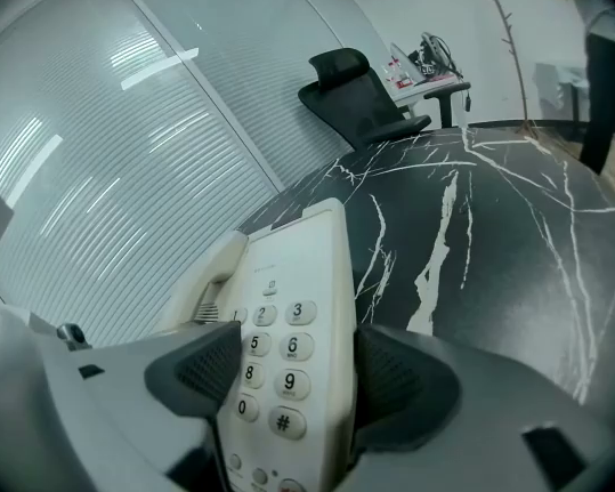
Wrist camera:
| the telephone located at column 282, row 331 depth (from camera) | 9.3 centimetres |
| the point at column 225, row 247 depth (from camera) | 16.1 centimetres |
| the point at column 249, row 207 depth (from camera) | 62.1 centimetres |
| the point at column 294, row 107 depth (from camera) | 66.3 centimetres |
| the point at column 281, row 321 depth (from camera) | 9.7 centimetres |
